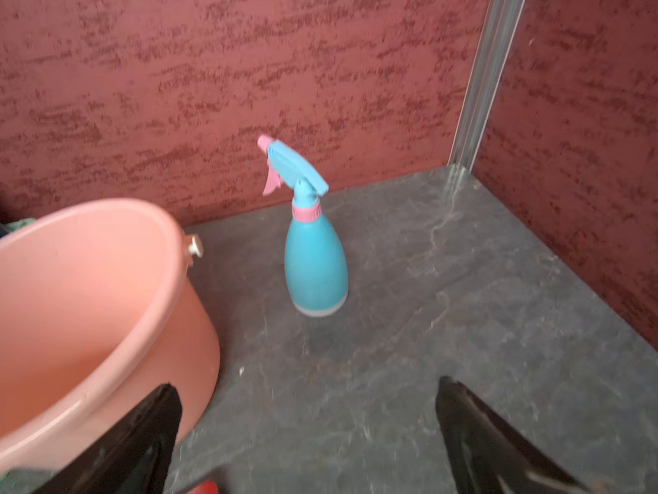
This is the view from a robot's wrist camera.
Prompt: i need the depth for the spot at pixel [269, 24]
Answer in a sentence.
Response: That's 14.2 inches.

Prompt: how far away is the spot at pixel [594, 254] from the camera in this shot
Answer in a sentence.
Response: The camera is 15.7 inches from the spot at pixel [594, 254].

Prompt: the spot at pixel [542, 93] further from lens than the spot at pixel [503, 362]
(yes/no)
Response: Yes

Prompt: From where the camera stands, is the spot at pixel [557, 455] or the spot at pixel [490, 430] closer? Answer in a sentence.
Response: The spot at pixel [490, 430] is closest.

